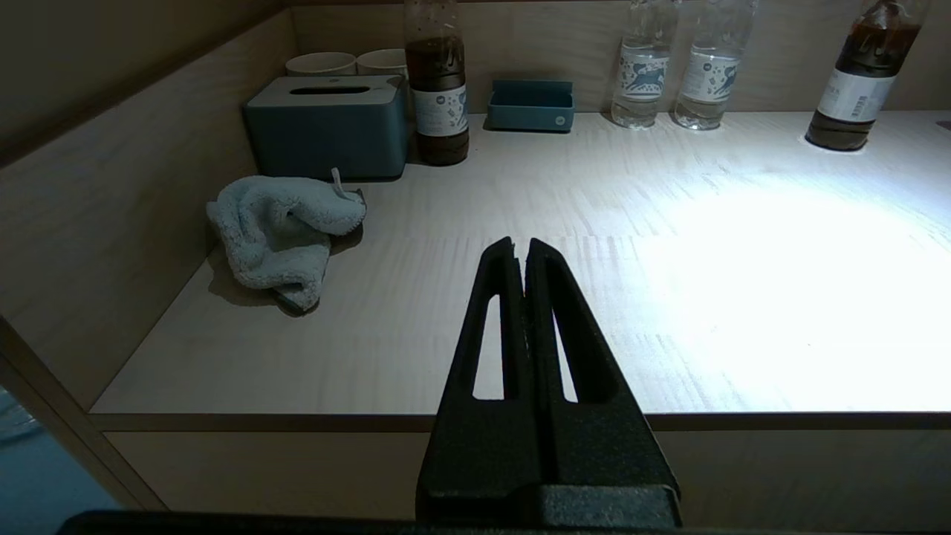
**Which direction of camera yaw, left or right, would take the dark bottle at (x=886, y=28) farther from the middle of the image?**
left

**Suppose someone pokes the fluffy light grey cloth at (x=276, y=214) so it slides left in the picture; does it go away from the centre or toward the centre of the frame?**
away from the centre

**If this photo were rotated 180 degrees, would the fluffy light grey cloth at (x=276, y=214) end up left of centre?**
no

